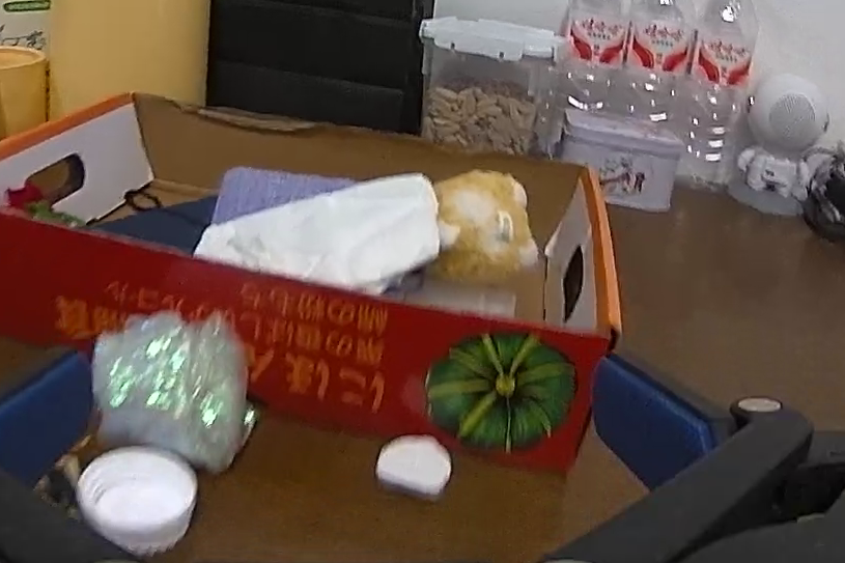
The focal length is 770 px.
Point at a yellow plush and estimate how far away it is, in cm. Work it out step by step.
Location: (483, 218)
Opposite edges: (485, 284), (488, 170)
Size in pixels = √((488 - 485)² + (284 - 170)²) = 114 px
Physical size ≈ 5.4 cm
Depth = focal length · physical size / size in pixels = 770 · 5.4 / 114 = 36.5 cm
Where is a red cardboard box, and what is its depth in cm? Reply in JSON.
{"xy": [260, 337], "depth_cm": 30.7}
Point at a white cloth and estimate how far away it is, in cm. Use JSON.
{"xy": [333, 228], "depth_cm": 34.4}
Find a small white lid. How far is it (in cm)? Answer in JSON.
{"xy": [415, 466], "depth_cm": 28.0}
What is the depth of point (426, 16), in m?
0.706
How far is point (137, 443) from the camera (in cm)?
26.5
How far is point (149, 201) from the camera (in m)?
0.531
